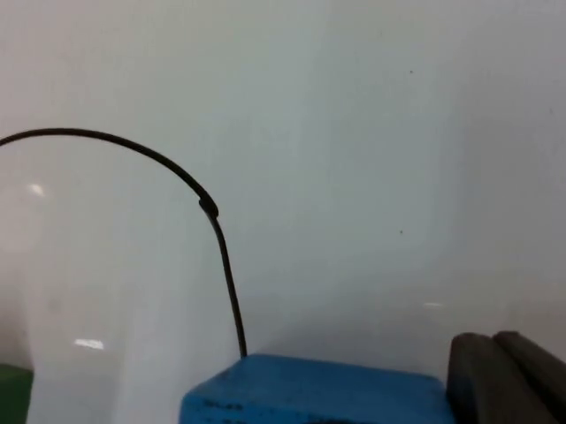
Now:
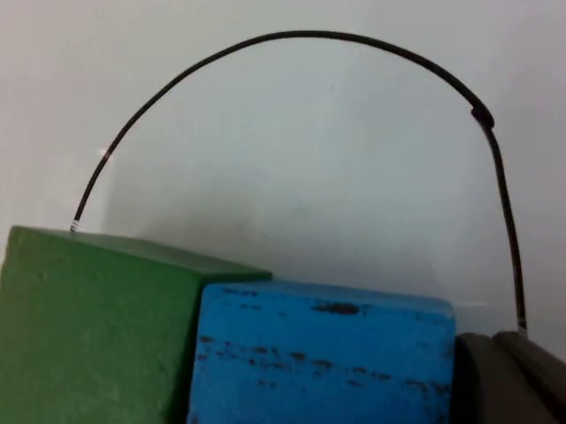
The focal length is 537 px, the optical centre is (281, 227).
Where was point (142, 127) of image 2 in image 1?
out of view
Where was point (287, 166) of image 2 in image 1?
[61, 253]
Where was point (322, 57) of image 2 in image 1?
[88, 144]
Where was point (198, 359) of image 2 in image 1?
out of view
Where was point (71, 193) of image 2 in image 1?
out of view
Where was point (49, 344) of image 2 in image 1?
out of view
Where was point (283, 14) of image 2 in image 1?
[50, 103]
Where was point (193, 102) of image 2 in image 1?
out of view
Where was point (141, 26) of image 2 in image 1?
out of view
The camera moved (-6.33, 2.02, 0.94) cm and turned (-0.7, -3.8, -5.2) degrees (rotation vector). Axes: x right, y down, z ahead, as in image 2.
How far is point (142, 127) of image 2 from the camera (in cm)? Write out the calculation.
In image 1: out of view, so can't triangulate
Depth ≈ 19.2 cm
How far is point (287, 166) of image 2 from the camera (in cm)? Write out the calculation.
In image 1: (61, 253)
Lens distortion: small
Without the rotation = (61, 253) rotated by (0.7, 3.8, 5.2) degrees = (100, 228)
Parallax in x = 100 - 287 = -187 px
Pixels from centre = 100 - 281 = -181 px
Depth = (focal length × move right - pixels from centre × move ahead) / parallax = (537 × (-6.33) - (-181) × 0.94) / (-187) = (-3399.21 - (-170.14)) / (-187) = -3229.07 / (-187) = 17.3 cm
